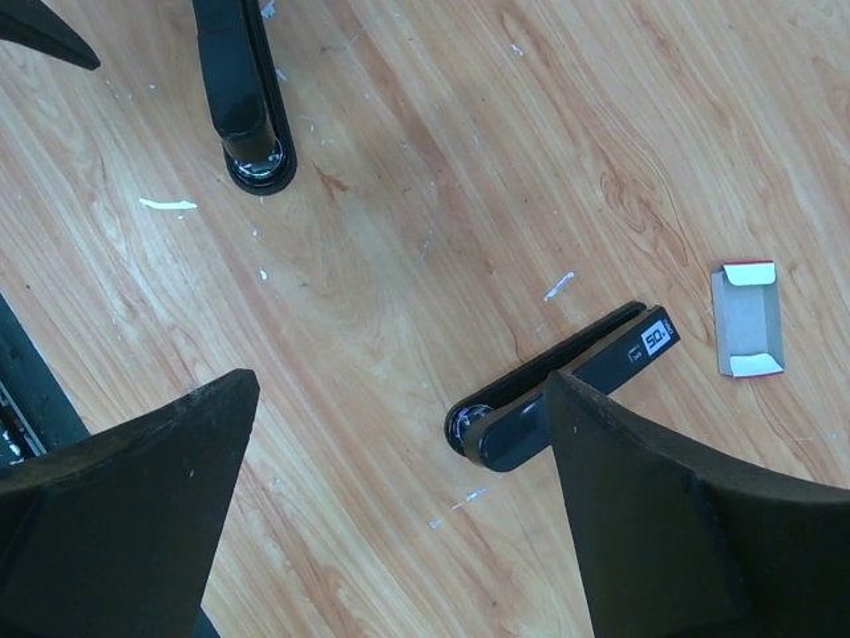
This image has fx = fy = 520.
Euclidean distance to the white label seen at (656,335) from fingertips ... 210 millimeters
